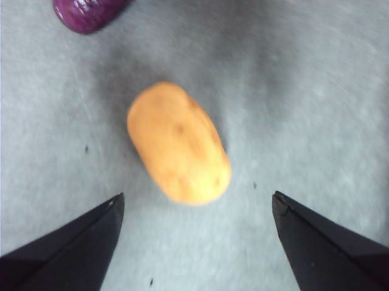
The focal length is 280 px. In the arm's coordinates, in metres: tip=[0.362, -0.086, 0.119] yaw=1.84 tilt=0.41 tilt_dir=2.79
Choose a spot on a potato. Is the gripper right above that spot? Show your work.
Potato: pixel (179, 144)
Where the gripper would land: (179, 183)
Offset right in the image ≈ 0.000 m
Offset up in the image ≈ 0.027 m
Image right, in the arm's axes = (cos(yaw), sin(yaw)) = (cos(1.84), sin(1.84)) = (-0.266, 0.964)
Image up, in the arm's axes = (-sin(yaw), cos(yaw)) = (-0.964, -0.266)
Move = offset right · image right + offset up · image up = 0.000 · (-0.266, 0.964) + 0.027 · (-0.964, -0.266) = (-0.026, -0.007) m
Goal = tip + move = (0.362, -0.086) + (-0.026, -0.007) = (0.336, -0.093) m
Distance to move = √((-0.026)² + (-0.007)²) = 0.027 m
Lined up (within 0.02 m)? 0.027 ≥ 0.02, so no
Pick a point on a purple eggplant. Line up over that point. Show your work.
Purple eggplant: pixel (88, 12)
Where the gripper would land: (179, 183)
Offset right in the image ≈ -0.057 m
Offset up in the image ≈ 0.116 m
Image right, in the arm's axes = (cos(yaw), sin(yaw)) = (cos(1.84), sin(1.84)) = (-0.266, 0.964)
Image up, in the arm's axes = (-sin(yaw), cos(yaw)) = (-0.964, -0.266)
Move = offset right · image right + offset up · image up = -0.057 · (-0.266, 0.964) + 0.116 · (-0.964, -0.266) = (-0.097, -0.086) m
Goal = tip + move = (0.362, -0.086) + (-0.097, -0.086) = (0.265, -0.172) m
Distance to move = √((-0.097)² + (-0.086)²) = 0.130 m
Lined up before the move (within 0.02 m)? 0.130 ≥ 0.02, so no
